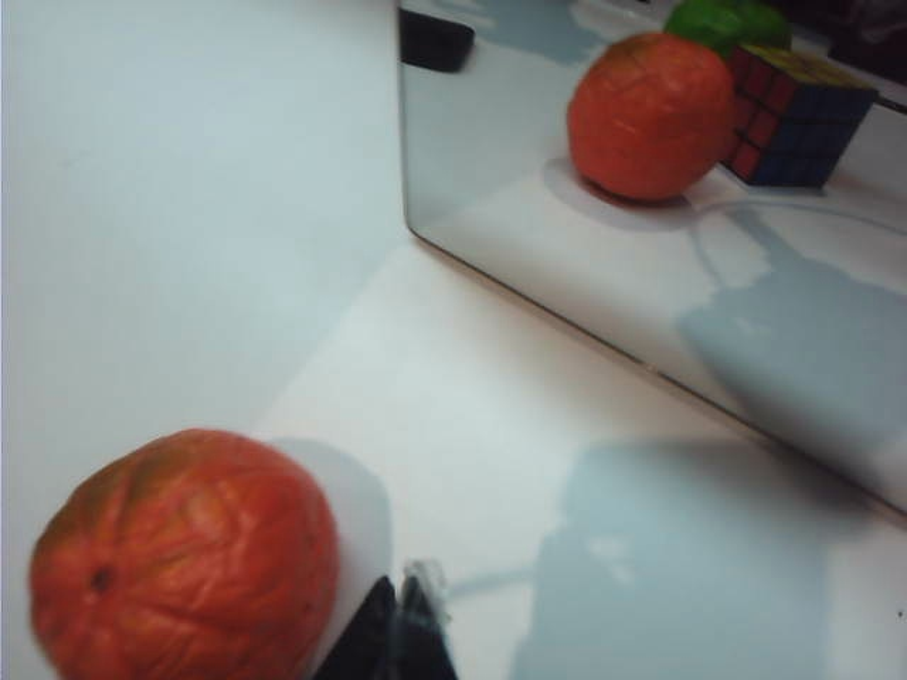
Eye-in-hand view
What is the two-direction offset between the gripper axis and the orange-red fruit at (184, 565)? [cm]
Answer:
left 5.2 / down 3.4
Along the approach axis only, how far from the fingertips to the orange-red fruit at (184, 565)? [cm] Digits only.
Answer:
3.0
